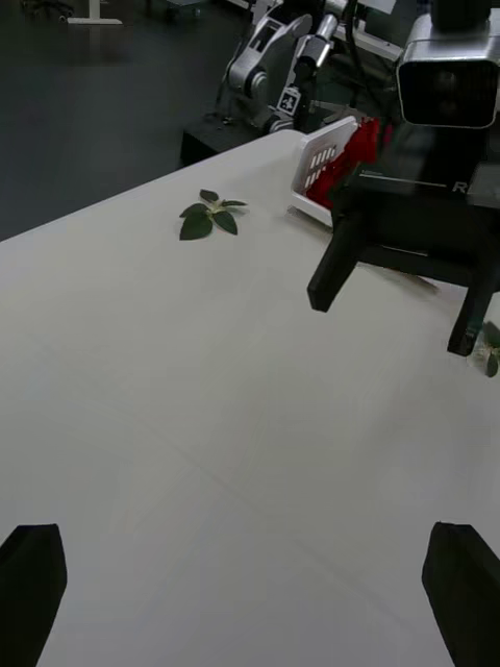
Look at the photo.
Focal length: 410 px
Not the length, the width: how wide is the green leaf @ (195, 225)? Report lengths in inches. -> 1.9 in
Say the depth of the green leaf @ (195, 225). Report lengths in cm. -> 64.1 cm
